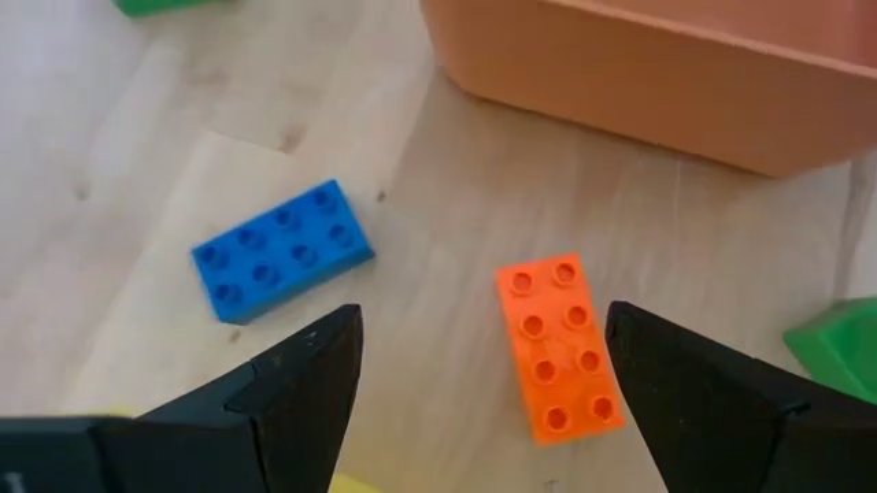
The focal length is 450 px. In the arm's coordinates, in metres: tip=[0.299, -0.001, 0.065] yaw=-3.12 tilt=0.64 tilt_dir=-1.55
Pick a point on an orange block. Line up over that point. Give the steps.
Orange block: pixel (557, 348)
Spot straight below the gripper: (470, 350)
Gap right in the picture ≈ 0.030 m
Gap up in the picture ≈ -0.002 m
Picture right, in the arm's axes = (cos(yaw), sin(yaw)) = (cos(-3.12), sin(-3.12)) = (-1.000, -0.022)
Picture up, in the arm's axes = (-sin(yaw), cos(yaw)) = (0.022, -1.000)
Move = gap right · picture right + gap up · picture up = 0.030 · (-1.000, -0.022) + (-0.002) · (0.022, -1.000) = (-0.030, 0.001) m
New position = tip + move = (0.299, -0.001) + (-0.030, 0.001) = (0.269, 0.000) m
Length of the move = √((-0.030)² + 0.001²) = 0.030 m
Already lined up (within 0.02 m)? 0.030 ≥ 0.02, so no
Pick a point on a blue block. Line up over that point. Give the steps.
Blue block: pixel (280, 249)
Spot straight below the gripper: (470, 350)
Gap right in the picture ≈ -0.073 m
Gap up in the picture ≈ 0.037 m
Picture right, in the arm's axes = (cos(yaw), sin(yaw)) = (cos(-3.12), sin(-3.12)) = (-1.000, -0.022)
Picture up, in the arm's axes = (-sin(yaw), cos(yaw)) = (0.022, -1.000)
Move = gap right · picture right + gap up · picture up = -0.073 · (-1.000, -0.022) + 0.037 · (0.022, -1.000) = (0.074, -0.035) m
New position = tip + move = (0.299, -0.001) + (0.074, -0.035) = (0.373, -0.036) m
Length of the move = √(0.074² + (-0.035)²) = 0.082 m
Already lined up (within 0.02 m)? 0.082 ≥ 0.02, so no
